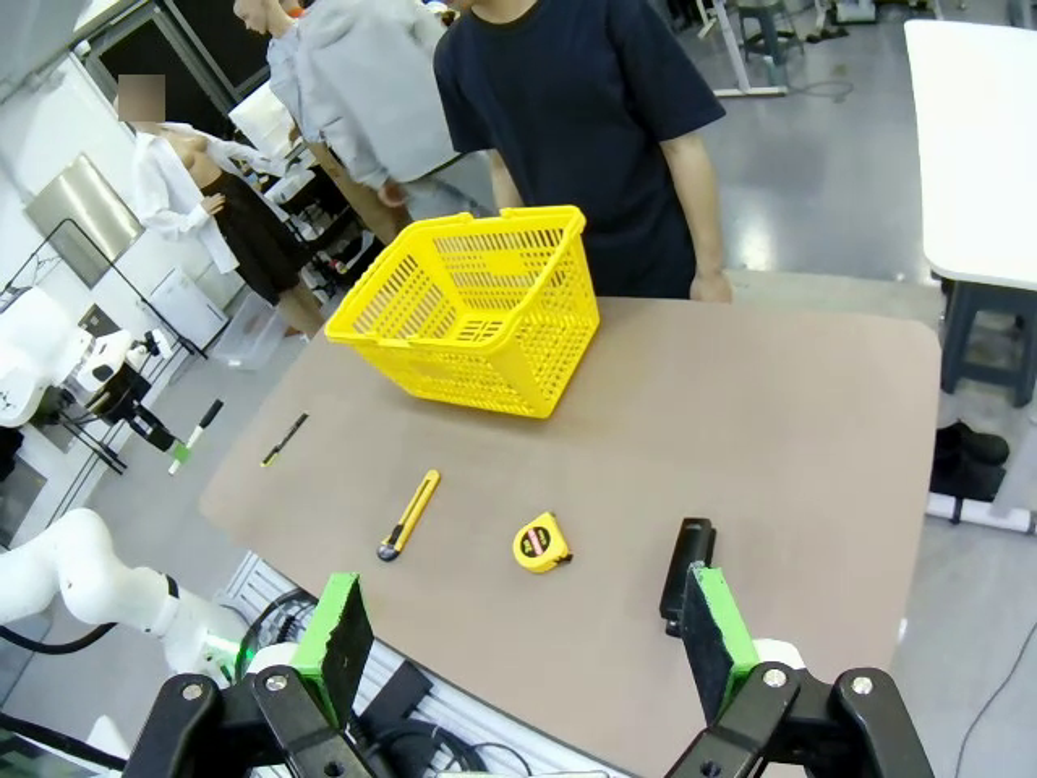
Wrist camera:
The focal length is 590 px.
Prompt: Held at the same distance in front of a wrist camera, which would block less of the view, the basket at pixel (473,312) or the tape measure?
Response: The tape measure.

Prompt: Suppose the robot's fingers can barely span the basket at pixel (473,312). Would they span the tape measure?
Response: Yes.

